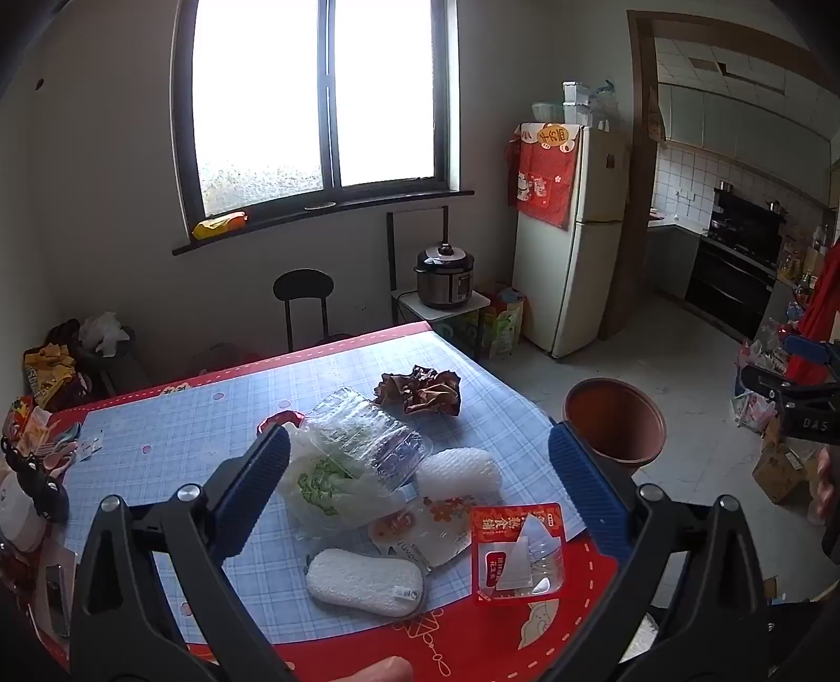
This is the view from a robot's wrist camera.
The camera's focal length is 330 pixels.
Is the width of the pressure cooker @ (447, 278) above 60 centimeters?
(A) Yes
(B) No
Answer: B
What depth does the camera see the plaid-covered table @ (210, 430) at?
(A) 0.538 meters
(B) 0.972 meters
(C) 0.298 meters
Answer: A
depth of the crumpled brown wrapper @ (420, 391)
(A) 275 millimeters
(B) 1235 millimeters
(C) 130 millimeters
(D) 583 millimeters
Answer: D
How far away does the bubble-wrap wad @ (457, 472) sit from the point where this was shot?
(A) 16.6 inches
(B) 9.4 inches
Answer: A
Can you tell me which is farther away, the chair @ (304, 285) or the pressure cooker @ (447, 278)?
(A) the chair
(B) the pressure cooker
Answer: B
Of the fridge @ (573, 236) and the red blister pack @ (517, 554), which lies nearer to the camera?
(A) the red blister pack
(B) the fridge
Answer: A
